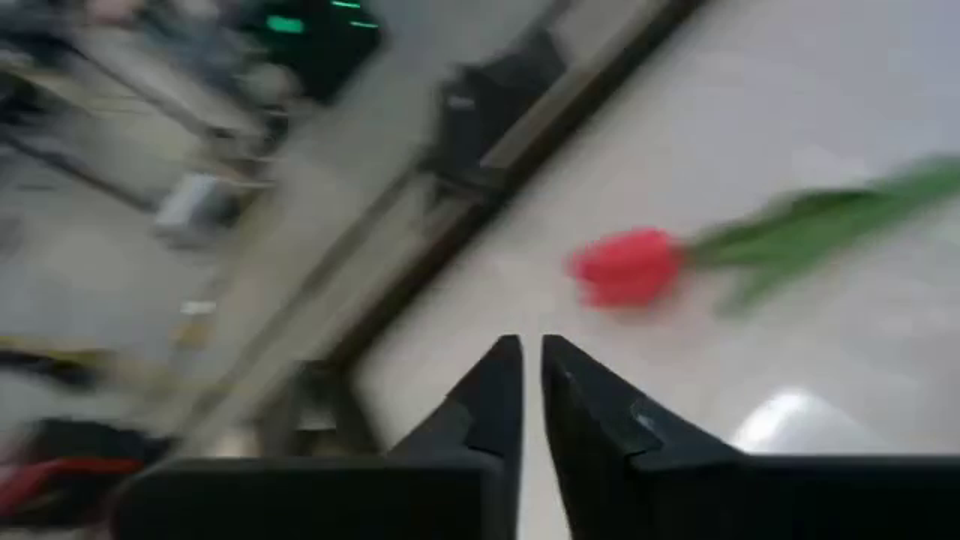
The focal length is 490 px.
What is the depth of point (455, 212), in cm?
29.8
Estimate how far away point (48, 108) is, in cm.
228.6
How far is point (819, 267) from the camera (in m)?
0.198
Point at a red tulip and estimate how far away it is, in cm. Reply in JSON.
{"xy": [630, 269], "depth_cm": 21.3}
